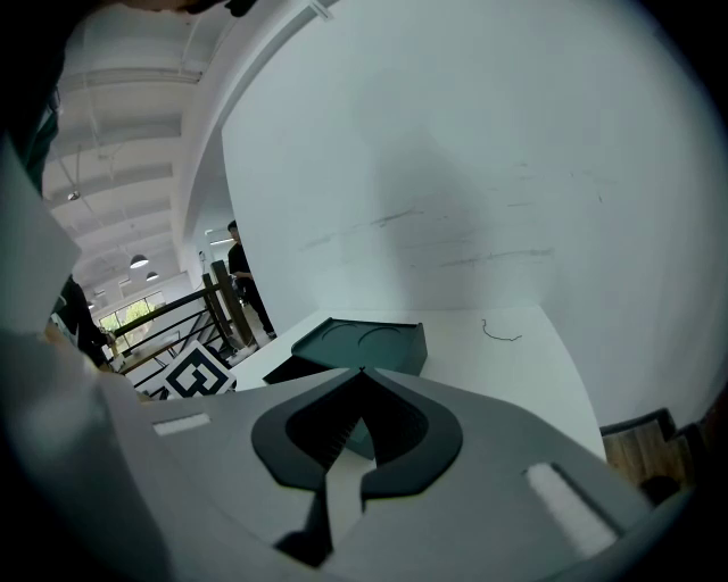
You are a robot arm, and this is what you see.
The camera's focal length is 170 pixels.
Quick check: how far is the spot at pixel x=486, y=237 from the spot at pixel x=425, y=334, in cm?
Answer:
approx 27.8 cm
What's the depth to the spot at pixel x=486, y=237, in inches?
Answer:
13.9 in or so.
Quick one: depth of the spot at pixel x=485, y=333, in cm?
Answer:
About 32.8 cm.
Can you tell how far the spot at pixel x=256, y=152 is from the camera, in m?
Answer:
Looks like 0.612 m.
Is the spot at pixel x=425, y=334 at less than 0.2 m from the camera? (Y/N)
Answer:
N.
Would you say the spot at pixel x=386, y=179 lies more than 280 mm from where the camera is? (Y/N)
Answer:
Y.
